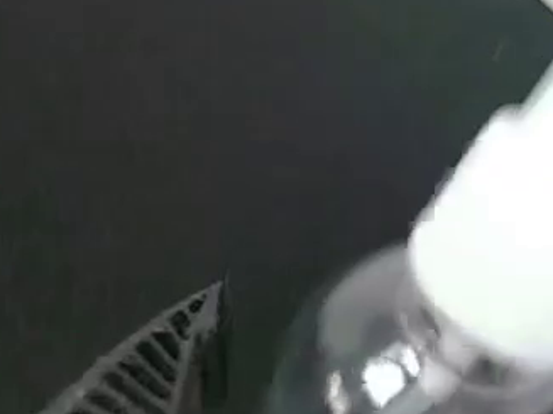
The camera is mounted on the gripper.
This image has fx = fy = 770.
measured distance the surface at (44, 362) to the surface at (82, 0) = 0.128 metres.
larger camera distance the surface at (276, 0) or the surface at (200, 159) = The surface at (276, 0).
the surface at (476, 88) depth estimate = 0.263 metres.
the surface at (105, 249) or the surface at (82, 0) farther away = The surface at (82, 0).
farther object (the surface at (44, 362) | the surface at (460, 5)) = The surface at (460, 5).
